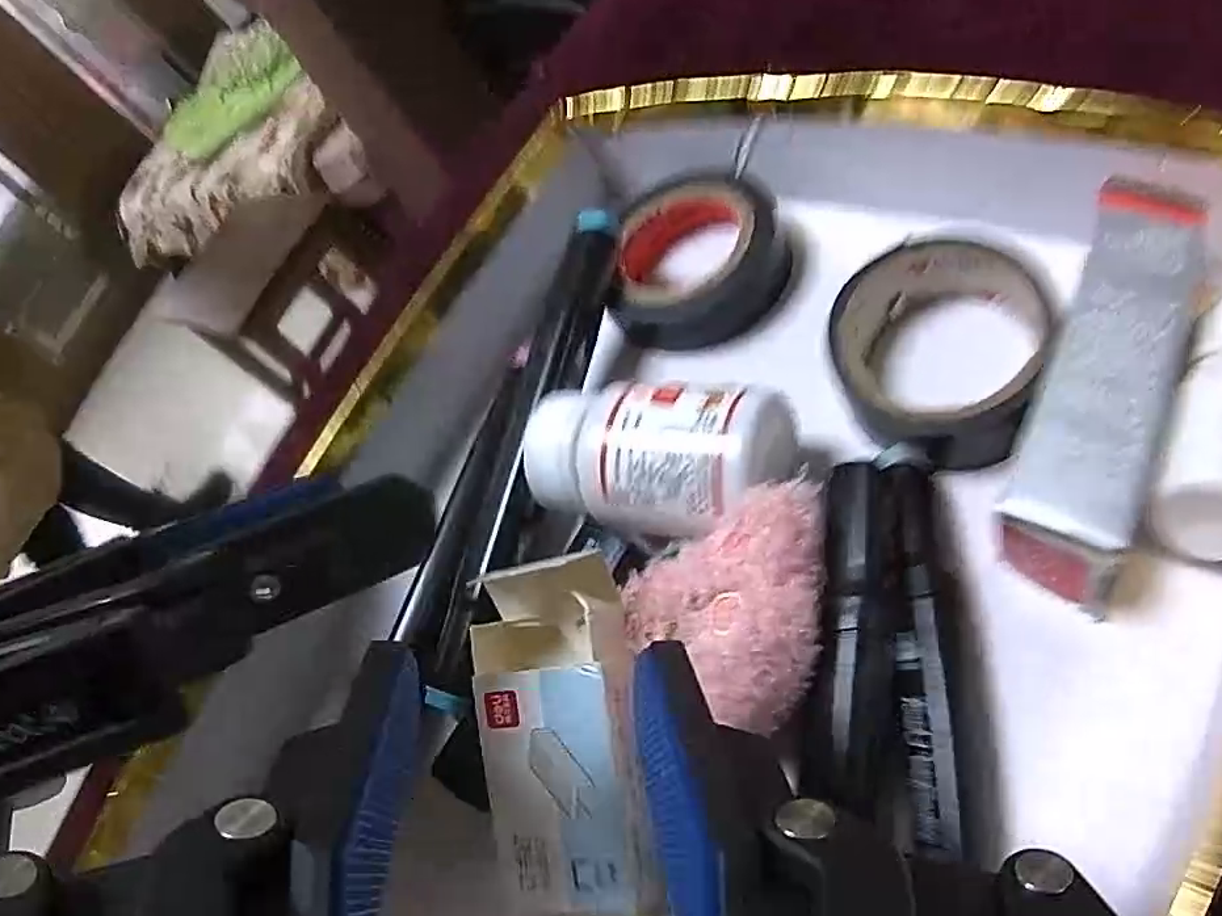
Question: If the image were cropped to keep only x < width / 2, would the part of the grey carton located at column 1107, row 390 be cut out?
Answer: yes

Question: With y measured downward from the top of the image, whose center has the lower y number, the red-core tape roll or the pink plush?
Answer: the red-core tape roll

